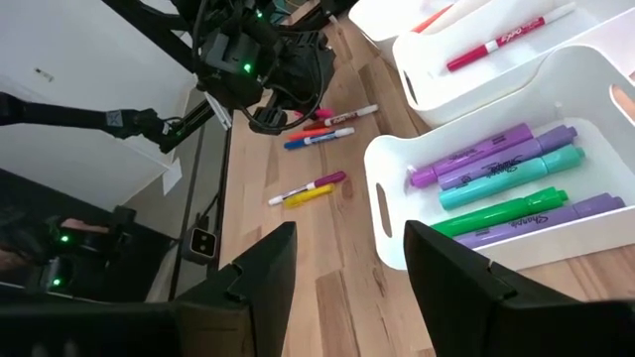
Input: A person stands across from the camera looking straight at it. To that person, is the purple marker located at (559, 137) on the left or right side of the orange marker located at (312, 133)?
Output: Left.
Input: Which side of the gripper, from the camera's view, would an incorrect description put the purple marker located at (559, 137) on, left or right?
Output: Left.
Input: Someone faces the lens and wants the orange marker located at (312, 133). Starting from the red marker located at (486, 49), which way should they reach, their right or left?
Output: Right.
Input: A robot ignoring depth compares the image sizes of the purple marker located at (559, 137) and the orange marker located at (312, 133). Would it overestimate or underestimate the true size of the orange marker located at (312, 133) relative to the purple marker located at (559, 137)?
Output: Underestimate.
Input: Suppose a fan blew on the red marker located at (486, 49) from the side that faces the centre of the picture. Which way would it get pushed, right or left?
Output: Right.
